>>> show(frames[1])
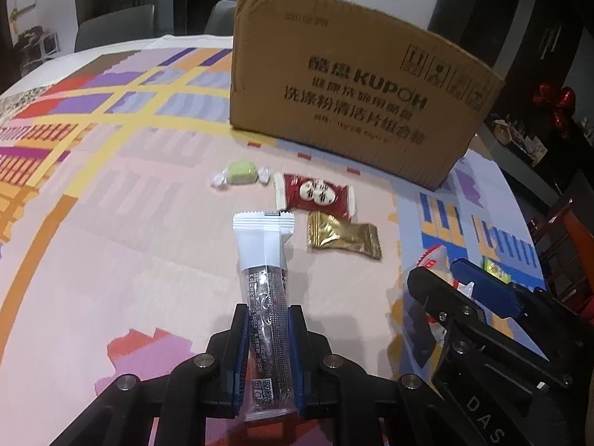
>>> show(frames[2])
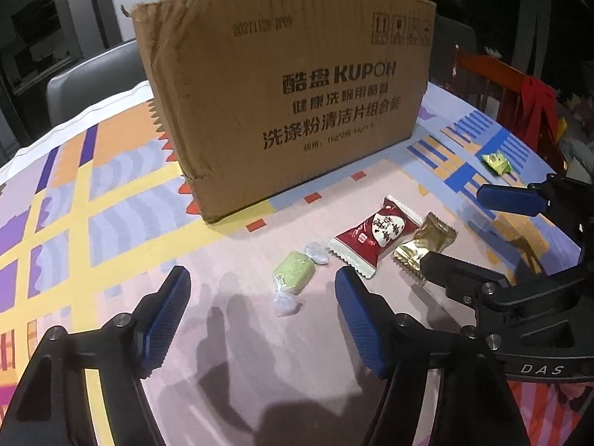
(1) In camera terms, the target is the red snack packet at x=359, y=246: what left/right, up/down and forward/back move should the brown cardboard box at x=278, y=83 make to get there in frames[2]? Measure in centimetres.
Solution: Right: 5.1 centimeters, down: 9.4 centimeters, forward: 1.7 centimeters
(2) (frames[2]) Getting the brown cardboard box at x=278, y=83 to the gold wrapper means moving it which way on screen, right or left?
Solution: Right
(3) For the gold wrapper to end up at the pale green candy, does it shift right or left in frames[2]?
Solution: Left
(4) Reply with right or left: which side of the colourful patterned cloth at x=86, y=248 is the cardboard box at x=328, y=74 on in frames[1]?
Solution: Right
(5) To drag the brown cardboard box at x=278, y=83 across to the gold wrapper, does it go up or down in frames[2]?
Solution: Down
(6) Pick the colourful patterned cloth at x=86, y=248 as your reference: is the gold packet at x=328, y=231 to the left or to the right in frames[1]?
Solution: Right
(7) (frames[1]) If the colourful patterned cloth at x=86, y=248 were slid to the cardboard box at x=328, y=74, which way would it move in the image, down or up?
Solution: Up
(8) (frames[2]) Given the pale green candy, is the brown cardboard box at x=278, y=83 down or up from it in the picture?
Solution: Up
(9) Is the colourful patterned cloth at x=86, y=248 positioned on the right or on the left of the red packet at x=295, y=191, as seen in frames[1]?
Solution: Left
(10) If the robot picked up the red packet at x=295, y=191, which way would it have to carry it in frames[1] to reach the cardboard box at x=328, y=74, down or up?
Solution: Up
